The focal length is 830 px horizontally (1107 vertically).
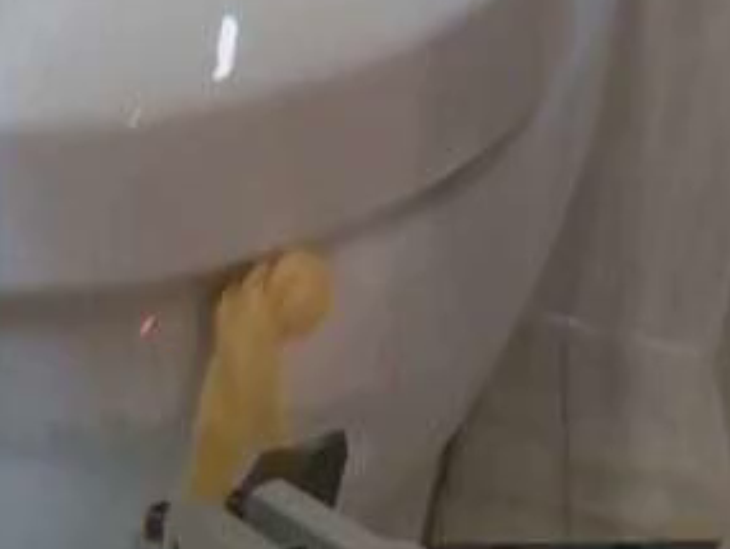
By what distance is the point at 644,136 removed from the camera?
88.2 centimetres

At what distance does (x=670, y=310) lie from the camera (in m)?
0.95

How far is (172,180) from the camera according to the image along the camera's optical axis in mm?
212

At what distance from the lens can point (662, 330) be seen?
0.96m

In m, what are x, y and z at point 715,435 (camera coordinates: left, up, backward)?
(-0.390, -0.135, -0.867)

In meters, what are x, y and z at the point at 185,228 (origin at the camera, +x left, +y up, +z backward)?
(0.043, 0.009, -0.217)

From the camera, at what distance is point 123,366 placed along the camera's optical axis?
0.760ft

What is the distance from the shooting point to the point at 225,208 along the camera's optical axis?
0.722 feet

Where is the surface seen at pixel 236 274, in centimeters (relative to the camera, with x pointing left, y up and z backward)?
(3.3, 0.1, -22.9)

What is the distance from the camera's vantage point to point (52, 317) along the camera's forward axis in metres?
0.22

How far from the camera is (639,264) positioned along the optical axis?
3.073ft

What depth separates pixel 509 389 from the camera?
0.91m
